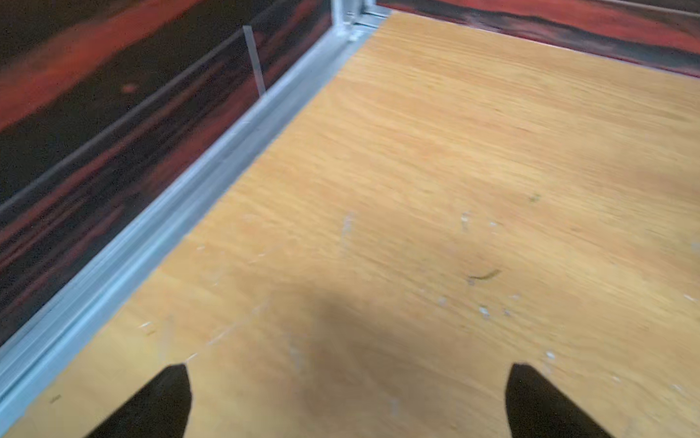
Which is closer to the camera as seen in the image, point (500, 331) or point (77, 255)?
point (500, 331)

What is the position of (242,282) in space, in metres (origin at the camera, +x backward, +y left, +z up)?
(-0.219, 0.071, -0.038)

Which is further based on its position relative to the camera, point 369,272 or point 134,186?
point 134,186

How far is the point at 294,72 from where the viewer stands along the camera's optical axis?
376mm

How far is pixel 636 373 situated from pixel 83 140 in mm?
375

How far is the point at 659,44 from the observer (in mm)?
320

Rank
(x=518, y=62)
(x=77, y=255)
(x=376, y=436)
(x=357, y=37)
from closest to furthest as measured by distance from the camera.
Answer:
(x=376, y=436) → (x=77, y=255) → (x=518, y=62) → (x=357, y=37)

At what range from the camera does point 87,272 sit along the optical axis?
0.24 meters

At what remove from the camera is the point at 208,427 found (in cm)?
17.6

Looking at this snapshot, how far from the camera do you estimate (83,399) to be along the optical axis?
185 mm

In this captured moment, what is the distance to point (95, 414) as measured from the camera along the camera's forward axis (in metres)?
0.18

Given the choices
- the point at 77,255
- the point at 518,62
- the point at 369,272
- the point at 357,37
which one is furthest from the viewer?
the point at 357,37

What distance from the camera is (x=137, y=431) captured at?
74 millimetres

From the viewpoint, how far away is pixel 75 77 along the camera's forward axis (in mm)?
211

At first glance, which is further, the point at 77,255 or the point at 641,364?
the point at 77,255

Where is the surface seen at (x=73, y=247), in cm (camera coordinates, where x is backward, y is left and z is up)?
(-25.4, 21.7, -2.0)

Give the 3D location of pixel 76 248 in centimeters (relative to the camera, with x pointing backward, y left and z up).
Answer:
(-25.7, 21.7, -2.1)

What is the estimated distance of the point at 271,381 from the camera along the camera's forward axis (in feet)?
0.61

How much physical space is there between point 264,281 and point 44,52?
0.623ft

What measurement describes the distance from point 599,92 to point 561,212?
15.9 centimetres

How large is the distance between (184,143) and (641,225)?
37.4cm

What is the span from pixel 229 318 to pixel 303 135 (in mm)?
160

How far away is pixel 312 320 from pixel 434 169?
14.7 cm
